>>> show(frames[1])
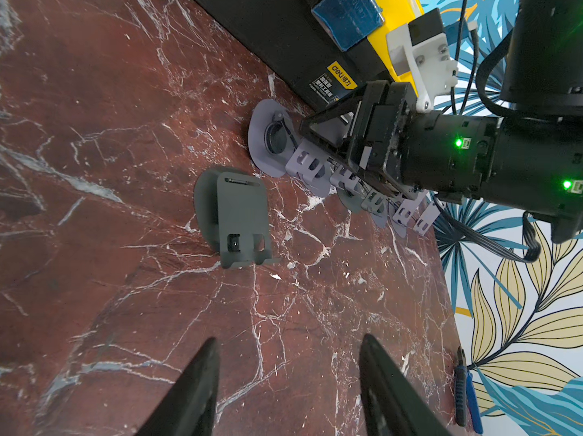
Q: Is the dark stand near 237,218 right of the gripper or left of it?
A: left
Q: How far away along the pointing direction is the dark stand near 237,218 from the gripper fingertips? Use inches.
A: 5.9 inches
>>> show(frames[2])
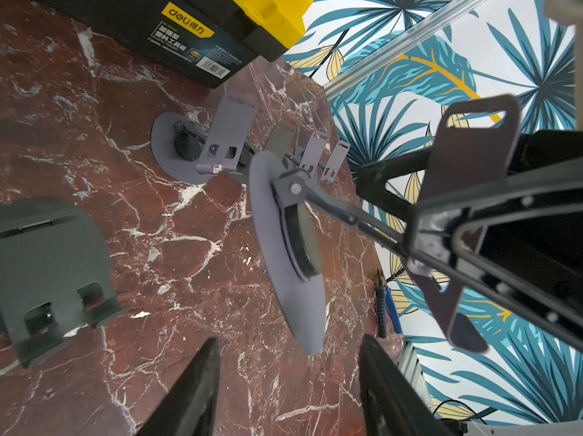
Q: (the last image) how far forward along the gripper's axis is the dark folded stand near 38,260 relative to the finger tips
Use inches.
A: 3.1 inches
